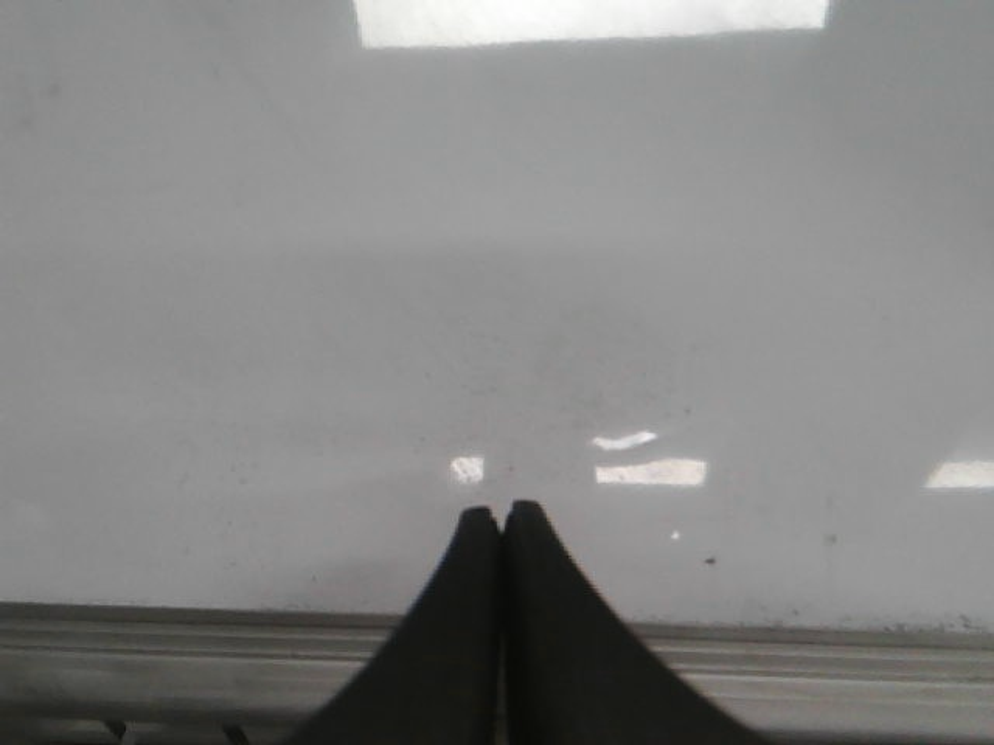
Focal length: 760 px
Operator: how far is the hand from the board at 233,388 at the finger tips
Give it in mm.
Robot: 83 mm
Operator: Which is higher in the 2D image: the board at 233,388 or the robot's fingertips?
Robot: the board at 233,388
